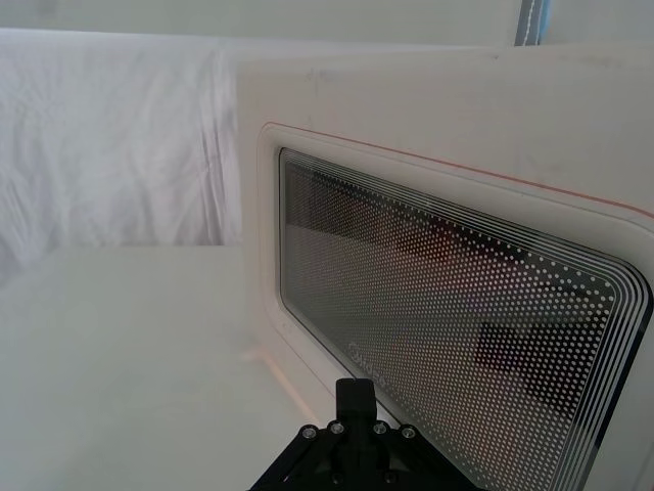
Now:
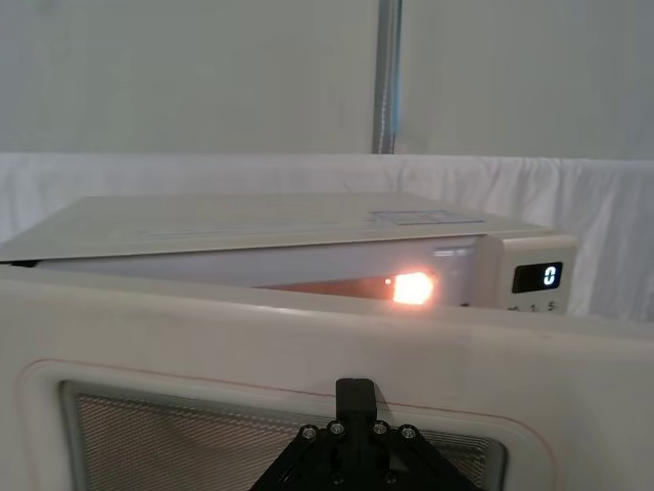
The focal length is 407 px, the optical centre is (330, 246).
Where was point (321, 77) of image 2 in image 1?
out of view
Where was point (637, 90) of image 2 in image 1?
out of view
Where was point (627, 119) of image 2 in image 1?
out of view
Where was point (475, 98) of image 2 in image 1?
out of view
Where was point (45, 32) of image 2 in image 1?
out of view
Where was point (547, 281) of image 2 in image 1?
out of view
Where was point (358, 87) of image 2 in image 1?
out of view
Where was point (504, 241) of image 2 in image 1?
out of view
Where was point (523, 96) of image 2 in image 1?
out of view
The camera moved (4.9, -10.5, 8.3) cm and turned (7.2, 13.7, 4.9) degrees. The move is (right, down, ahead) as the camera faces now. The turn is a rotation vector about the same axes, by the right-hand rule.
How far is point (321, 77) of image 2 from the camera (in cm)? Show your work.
In image 1: out of view, so can't triangulate
Depth by eye ~ 82.9 cm
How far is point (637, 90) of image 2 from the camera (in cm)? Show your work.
In image 1: out of view, so can't triangulate
Depth by eye ~ 112.7 cm
